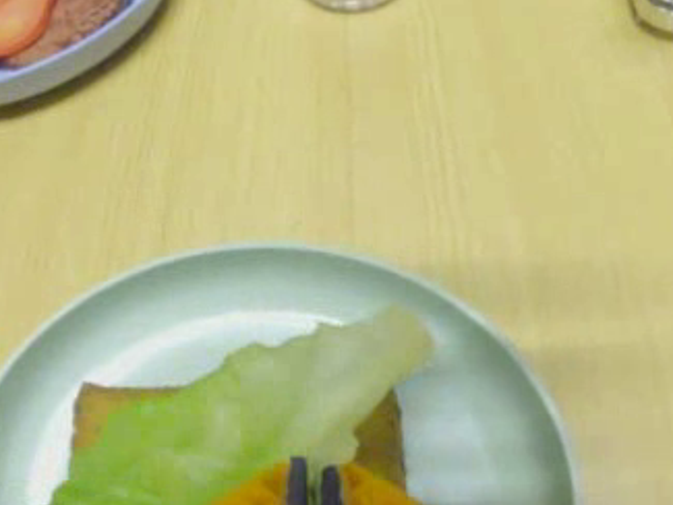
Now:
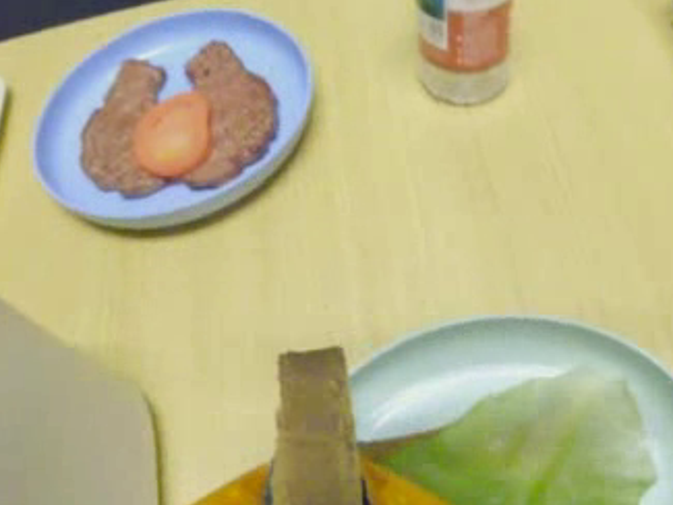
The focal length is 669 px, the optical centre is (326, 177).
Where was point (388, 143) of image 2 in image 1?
[242, 45]
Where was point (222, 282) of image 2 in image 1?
[15, 178]
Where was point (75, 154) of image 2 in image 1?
out of view
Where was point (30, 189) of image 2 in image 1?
out of view
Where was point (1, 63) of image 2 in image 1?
out of view
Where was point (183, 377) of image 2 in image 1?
out of view
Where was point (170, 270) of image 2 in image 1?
out of view
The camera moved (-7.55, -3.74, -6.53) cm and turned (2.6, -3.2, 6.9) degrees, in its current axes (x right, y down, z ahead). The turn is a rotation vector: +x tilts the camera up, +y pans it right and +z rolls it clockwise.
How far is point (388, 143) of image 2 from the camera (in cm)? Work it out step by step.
Match in image 1: (242, 45)
Lens distortion: too large to triangulate
Depth by eye ≈ 43.4 cm
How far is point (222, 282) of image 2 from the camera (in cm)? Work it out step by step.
Match in image 1: (15, 178)
Lens distortion: too large to triangulate
Depth by eye ≈ 37.9 cm
